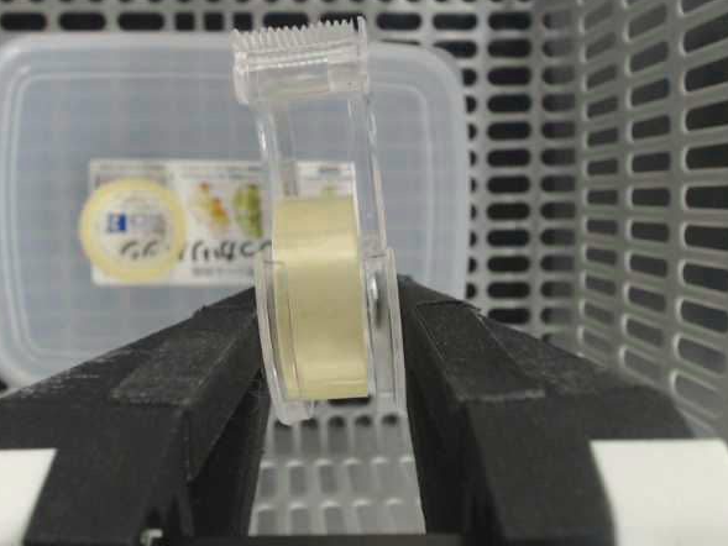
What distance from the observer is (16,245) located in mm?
333

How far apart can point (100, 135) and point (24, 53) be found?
0.05 metres

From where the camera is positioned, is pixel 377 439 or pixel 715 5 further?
pixel 377 439

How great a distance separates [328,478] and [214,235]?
143 mm

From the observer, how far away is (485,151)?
1.406ft

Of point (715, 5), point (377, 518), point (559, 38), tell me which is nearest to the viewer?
point (715, 5)

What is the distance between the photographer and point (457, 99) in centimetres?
34.4

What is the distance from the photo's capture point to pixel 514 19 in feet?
1.40

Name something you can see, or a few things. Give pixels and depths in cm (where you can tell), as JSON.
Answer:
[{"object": "small clear-plastic tape dispenser", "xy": [321, 232]}, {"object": "translucent box", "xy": [46, 220], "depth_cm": 33.4}]

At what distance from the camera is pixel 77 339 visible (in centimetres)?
34.1

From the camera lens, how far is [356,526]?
1.246 feet

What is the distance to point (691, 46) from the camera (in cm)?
32.5

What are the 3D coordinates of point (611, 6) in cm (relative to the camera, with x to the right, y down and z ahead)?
(12.0, -12.9, 38.0)

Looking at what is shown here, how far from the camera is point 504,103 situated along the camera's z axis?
43.0 centimetres

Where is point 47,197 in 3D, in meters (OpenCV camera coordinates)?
(-0.135, -0.032, 0.333)

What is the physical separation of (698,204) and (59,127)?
27.6 centimetres

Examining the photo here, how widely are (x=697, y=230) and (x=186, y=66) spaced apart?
0.759 feet
